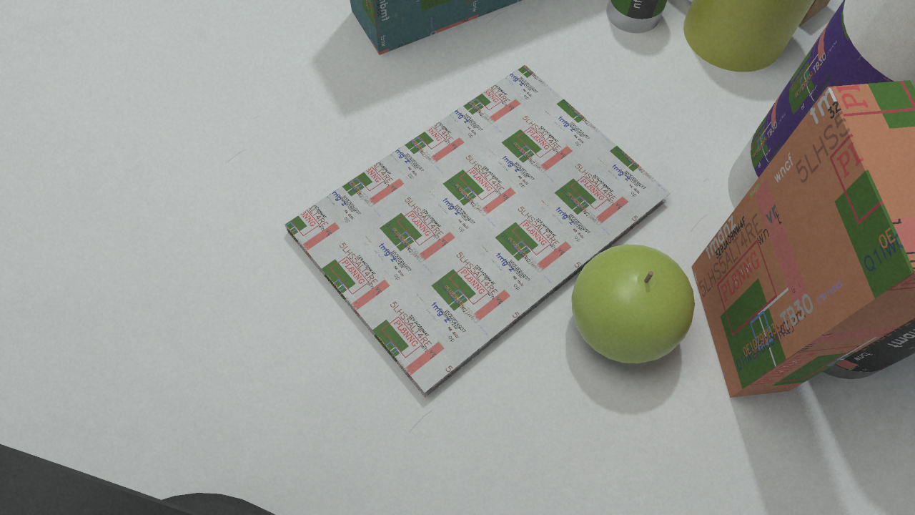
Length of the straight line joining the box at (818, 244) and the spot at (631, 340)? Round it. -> 0.11 meters.
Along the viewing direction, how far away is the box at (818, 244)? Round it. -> 0.31 meters.
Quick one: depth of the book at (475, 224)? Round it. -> 0.45 meters.
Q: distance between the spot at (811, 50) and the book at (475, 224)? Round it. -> 0.22 meters.
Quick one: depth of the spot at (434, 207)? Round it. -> 0.45 meters.
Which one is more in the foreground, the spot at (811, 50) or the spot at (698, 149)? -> The spot at (811, 50).
